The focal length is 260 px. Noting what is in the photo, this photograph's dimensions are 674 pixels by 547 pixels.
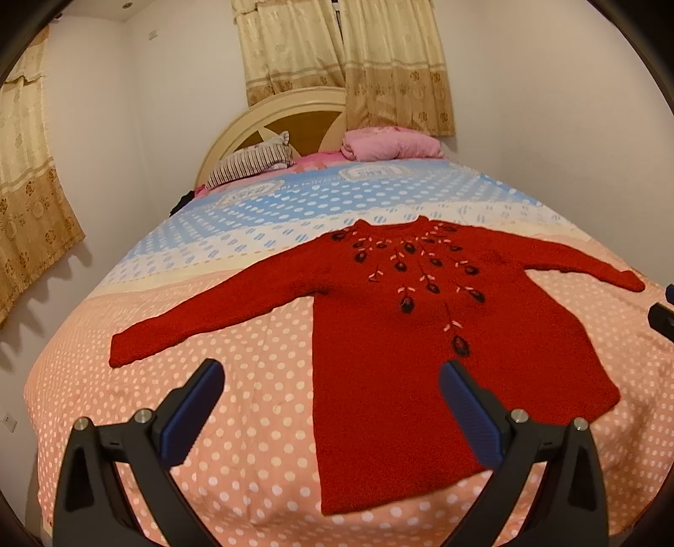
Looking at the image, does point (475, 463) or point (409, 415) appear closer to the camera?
point (475, 463)

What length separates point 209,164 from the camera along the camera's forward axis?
1.68m

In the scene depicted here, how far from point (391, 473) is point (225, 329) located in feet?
0.97

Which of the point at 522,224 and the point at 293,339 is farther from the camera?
the point at 522,224

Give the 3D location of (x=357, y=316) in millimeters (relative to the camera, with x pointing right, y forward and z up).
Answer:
(36, 325, -38)

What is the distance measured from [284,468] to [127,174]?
7.526 ft

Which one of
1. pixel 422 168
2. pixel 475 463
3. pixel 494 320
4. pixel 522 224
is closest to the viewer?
pixel 475 463

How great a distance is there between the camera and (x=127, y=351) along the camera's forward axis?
326 millimetres

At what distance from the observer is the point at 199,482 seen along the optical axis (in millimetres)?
173

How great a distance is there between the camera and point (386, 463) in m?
0.18

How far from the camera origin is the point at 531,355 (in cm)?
21.7

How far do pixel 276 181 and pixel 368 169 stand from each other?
17.62 inches

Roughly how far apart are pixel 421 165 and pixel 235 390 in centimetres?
119.9

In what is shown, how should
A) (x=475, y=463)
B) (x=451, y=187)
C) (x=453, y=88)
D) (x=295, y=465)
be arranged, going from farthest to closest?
1. (x=453, y=88)
2. (x=451, y=187)
3. (x=295, y=465)
4. (x=475, y=463)

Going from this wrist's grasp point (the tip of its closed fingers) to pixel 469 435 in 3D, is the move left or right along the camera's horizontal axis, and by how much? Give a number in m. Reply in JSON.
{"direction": "right", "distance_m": 0.051}

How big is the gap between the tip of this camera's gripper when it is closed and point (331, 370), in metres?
0.15

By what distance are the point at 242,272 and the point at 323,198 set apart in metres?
0.44

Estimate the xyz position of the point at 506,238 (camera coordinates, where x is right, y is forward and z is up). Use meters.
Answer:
(0.363, 0.430, 0.099)

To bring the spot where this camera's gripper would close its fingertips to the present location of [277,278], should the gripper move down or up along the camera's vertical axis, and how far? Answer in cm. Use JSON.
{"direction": "up", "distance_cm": 5.0}

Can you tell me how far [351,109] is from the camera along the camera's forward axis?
4.780 feet

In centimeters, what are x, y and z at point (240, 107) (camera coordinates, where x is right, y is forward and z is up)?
(-65.5, 148.5, 133.4)

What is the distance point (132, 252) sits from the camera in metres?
0.77

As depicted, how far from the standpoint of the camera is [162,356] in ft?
1.05

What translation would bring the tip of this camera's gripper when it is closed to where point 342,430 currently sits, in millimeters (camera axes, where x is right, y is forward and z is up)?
(12, 79, -96)

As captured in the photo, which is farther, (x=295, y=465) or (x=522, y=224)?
(x=522, y=224)

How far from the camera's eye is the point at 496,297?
0.967 ft

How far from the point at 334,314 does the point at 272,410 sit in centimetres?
14.8
